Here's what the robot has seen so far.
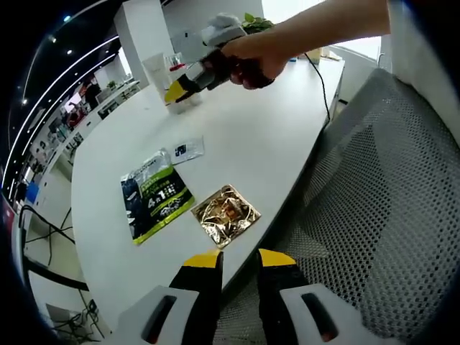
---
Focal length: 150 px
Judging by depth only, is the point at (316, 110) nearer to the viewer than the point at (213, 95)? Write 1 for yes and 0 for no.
1
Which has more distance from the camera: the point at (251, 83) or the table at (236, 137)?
The table at (236, 137).
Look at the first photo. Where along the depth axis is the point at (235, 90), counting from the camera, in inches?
Around 15.6 inches.
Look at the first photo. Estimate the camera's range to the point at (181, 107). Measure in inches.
Around 14.0 inches.
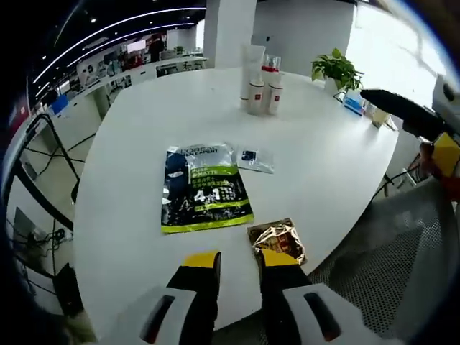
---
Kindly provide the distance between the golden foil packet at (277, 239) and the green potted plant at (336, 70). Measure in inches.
Around 45.0 inches.
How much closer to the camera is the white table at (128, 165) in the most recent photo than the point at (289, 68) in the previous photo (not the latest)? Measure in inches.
12.4 inches.
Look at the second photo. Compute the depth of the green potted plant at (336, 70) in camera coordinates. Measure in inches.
Around 25.5 inches.
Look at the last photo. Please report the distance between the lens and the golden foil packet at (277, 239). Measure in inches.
Around 6.5 inches.
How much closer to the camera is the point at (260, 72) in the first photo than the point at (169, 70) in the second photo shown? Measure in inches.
102.7 inches.
